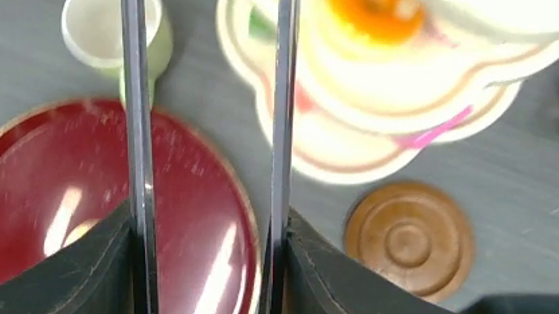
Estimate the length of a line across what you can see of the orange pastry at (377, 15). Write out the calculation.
Real size ≈ 6.4 cm
Edge pixels: (325, 2), (421, 27)
Size in pixels = √((421 − 325)² + (27 − 2)²) = 99 px
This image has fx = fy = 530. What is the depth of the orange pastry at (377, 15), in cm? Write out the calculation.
Depth = focal length × real size / size in pixels = 530 × 6.4 / 99 = 34.3 cm
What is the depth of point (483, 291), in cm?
45.7
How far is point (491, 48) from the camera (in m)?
0.348
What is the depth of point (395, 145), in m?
0.474
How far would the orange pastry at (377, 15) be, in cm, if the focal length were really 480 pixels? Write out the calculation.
Depth = focal length × real size / size in pixels = 480 × 6.4 / 99 = 31.0 cm
